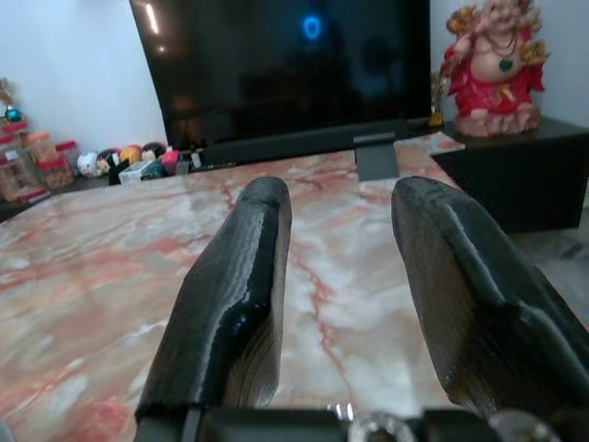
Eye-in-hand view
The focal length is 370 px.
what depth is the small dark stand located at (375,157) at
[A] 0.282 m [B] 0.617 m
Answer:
B
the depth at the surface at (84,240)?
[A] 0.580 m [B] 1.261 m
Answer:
A
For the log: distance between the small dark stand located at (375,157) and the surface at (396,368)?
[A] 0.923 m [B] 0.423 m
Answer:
B
